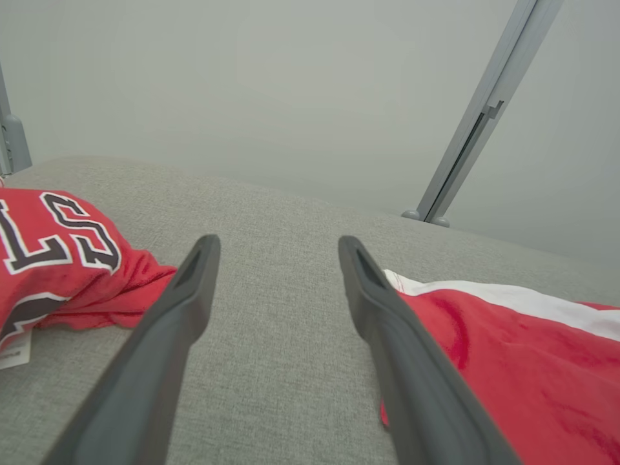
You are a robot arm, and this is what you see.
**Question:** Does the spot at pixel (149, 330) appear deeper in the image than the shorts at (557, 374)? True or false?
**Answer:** false

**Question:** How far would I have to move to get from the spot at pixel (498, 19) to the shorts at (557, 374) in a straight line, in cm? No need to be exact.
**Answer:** around 58 cm

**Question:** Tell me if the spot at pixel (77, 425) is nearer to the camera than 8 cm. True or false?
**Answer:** true

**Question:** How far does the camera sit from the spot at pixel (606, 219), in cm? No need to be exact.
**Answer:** around 72 cm

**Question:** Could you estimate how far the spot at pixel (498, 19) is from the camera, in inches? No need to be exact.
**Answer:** around 21 in

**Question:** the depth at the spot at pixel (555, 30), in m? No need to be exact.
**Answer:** around 0.53 m

